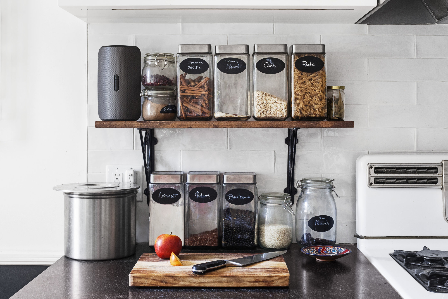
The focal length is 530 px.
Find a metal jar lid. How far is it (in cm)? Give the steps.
Location: (96, 188)
Endpoints: (53, 188), (139, 187)
Size in the image = √((139 - 53)² + (188 - 187)²) = 86 px
Real size ≈ 26.0 cm
Distance from the camera = focal length × real size / size in the image = 530 × 26.0 / 86 = 160.2 cm
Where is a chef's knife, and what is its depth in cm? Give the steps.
Location: (235, 261)
Endpoints: (192, 270), (286, 252)
Size in the image = √((286 - 192)² + (270 - 252)²) = 96 px
Real size ≈ 26.3 cm
Distance from the camera = focal length × real size / size in the image = 530 × 26.3 / 96 = 145.2 cm
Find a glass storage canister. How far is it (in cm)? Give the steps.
Location: (195, 82)
Endpoints: (195, 45), (195, 119)
Size in the image = 119 - 45 = 74 px
Real size ≈ 22.8 cm
Distance from the camera = focal length × real size / size in the image = 530 × 22.8 / 74 = 163.3 cm
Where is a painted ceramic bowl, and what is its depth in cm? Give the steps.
Location: (326, 252)
Endpoints: (301, 251), (350, 252)
Size in the image = √((350 - 301)² + (252 - 251)²) = 49 px
Real size ≈ 14.9 cm
Distance from the camera = focal length × real size / size in the image = 530 × 14.9 / 49 = 161.2 cm
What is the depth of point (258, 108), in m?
1.617
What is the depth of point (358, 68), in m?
1.780
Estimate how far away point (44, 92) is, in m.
1.830
